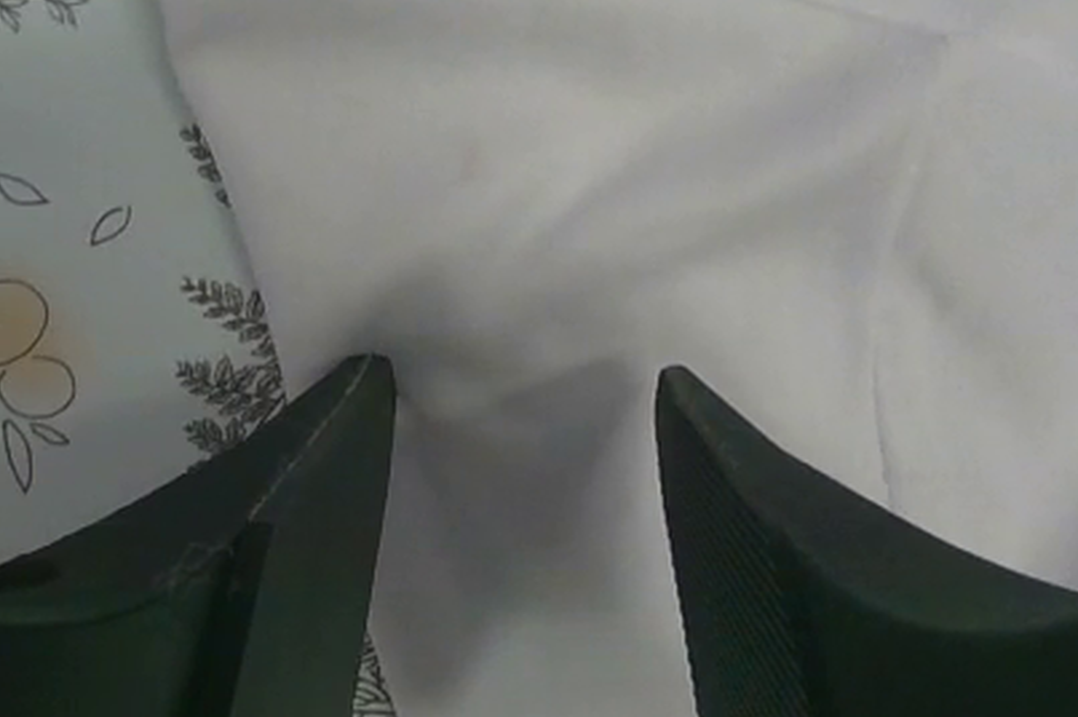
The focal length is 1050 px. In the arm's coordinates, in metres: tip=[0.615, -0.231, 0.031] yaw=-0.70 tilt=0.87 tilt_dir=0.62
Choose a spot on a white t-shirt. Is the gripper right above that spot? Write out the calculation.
White t-shirt: pixel (924, 81)
Going straight down, the gripper lands at: (504, 378)
Offset right in the image ≈ 0.071 m
Offset up in the image ≈ 0.045 m
Image right, in the arm's axes = (cos(yaw), sin(yaw)) = (cos(-0.70), sin(-0.70)) = (0.765, -0.644)
Image up, in the arm's axes = (-sin(yaw), cos(yaw)) = (0.644, 0.765)
Move = offset right × image right + offset up × image up = 0.071 × (0.765, -0.644) + 0.045 × (0.644, 0.765) = (0.083, -0.011) m
Goal = tip + move = (0.615, -0.231) + (0.083, -0.011) = (0.698, -0.242) m
Distance to move = √(0.083² + (-0.011)²) = 0.084 m
Lined up (within 0.02 m)? 0.084 ≥ 0.02, so no
